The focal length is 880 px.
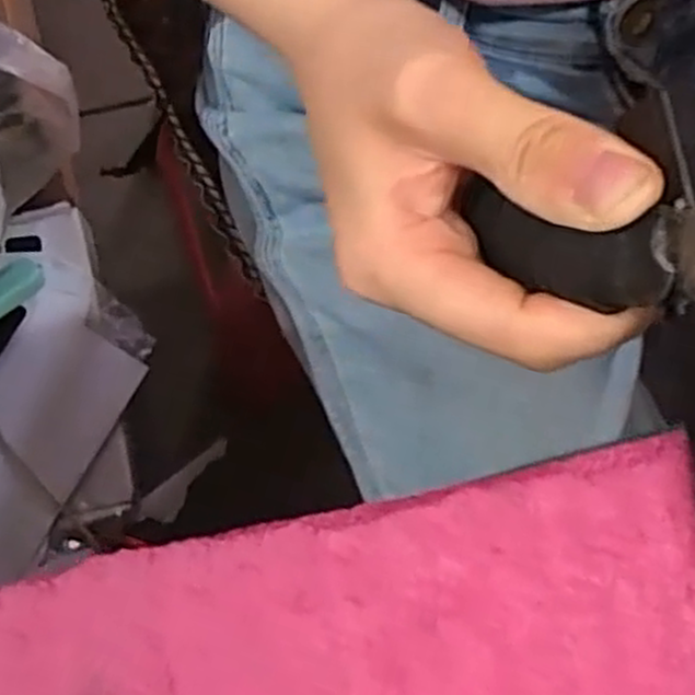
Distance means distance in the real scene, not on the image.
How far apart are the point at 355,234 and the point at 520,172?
0.046 meters

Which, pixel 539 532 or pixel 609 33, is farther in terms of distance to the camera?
pixel 609 33

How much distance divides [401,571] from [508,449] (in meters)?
0.231

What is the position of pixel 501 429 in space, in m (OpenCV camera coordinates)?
(0.062, 0.032, 0.398)

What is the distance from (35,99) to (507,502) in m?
0.615

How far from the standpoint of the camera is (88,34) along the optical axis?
97.2cm

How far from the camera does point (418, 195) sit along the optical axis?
0.720 feet

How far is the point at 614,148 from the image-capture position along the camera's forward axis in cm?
18.6

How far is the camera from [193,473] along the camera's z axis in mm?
957

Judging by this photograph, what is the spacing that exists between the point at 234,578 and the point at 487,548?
4.7cm

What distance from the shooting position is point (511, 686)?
0.575 feet

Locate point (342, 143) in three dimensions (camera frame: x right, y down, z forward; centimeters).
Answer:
(-0.2, -5.3, 22.5)

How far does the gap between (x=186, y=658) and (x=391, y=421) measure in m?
0.239

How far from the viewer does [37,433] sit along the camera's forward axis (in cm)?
77.5

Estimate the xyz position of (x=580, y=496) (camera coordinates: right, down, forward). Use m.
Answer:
(0.042, 0.026, 0.180)

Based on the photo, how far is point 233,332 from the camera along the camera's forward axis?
98.2 centimetres

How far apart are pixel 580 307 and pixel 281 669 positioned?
0.097 meters

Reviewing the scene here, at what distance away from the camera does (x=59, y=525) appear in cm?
77.9

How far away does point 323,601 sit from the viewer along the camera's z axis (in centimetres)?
17.0
